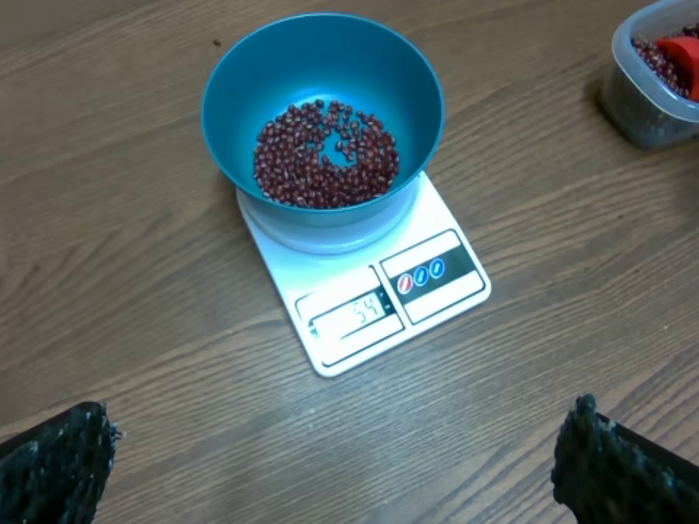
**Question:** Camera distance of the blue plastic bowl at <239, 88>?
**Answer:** 35.5 cm

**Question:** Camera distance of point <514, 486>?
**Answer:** 33.3 cm

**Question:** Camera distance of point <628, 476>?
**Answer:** 7.7 cm

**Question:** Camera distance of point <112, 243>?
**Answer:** 39.5 cm

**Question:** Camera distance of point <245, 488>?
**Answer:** 32.8 cm

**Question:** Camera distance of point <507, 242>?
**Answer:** 40.2 cm

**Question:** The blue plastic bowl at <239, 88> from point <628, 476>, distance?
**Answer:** 34.9 cm

